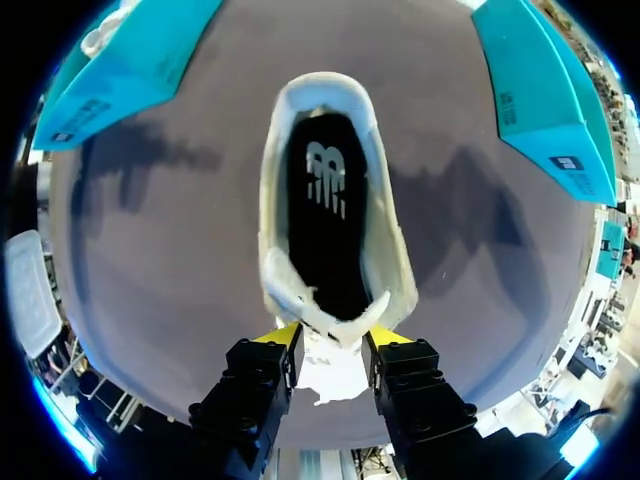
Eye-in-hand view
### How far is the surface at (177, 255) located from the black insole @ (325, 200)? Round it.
18cm

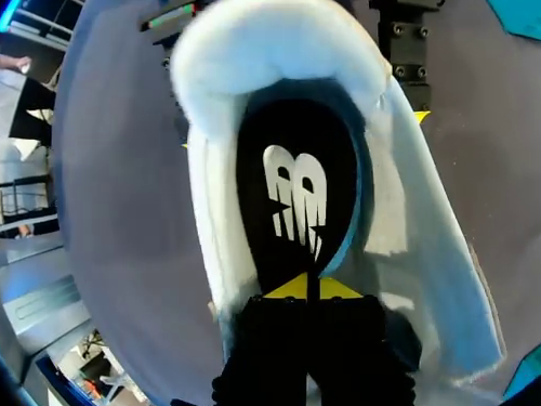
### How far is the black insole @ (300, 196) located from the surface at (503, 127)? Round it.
17cm

